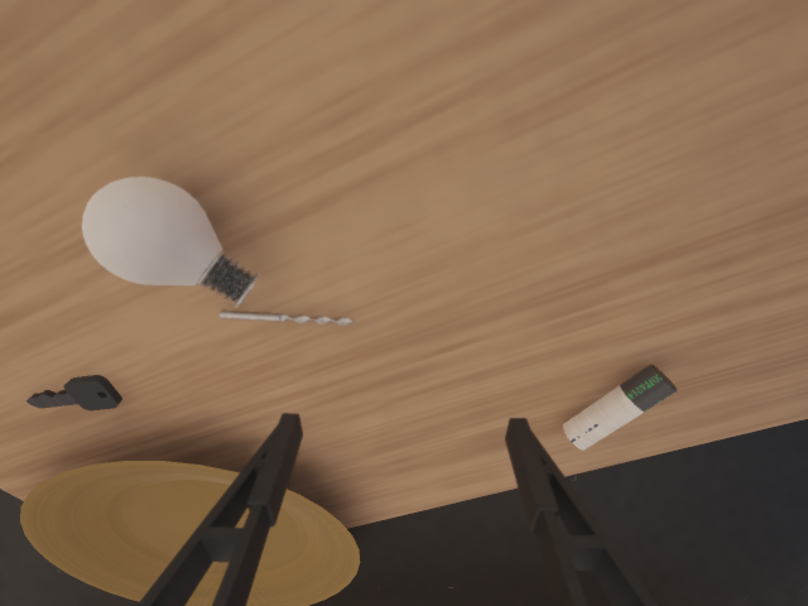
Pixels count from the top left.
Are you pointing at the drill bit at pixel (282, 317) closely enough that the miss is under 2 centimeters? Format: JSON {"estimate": false}
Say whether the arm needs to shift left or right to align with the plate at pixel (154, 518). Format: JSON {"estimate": "left"}
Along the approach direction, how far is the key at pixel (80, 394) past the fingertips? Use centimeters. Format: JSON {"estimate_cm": 3.9}
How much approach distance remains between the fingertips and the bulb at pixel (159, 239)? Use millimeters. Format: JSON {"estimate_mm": 13}
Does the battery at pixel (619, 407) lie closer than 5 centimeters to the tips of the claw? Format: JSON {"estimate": false}
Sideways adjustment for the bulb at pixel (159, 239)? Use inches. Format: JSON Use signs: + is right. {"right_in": -2.6}
